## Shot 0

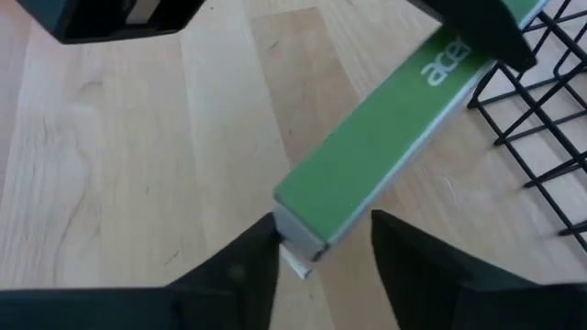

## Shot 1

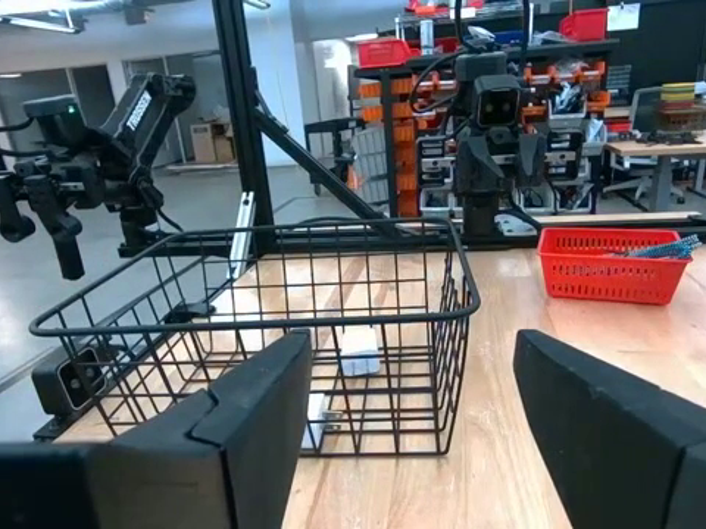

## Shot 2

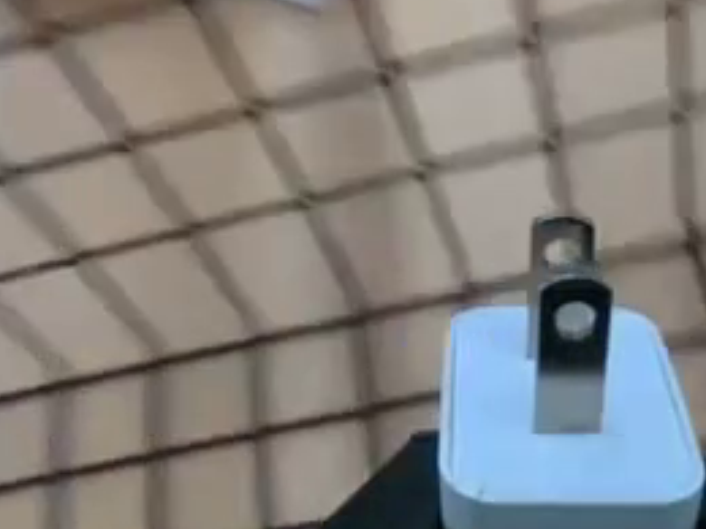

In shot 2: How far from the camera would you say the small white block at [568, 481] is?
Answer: 0.074 m
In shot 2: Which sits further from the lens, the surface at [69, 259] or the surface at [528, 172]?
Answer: The surface at [69, 259]
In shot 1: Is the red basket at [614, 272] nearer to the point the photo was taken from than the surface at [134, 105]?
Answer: Yes
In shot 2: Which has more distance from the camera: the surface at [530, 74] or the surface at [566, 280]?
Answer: The surface at [530, 74]
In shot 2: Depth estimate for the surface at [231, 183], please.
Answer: 0.259 m
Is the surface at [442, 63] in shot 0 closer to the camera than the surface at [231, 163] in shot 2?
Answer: Yes
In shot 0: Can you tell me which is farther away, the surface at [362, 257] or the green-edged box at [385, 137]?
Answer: The surface at [362, 257]
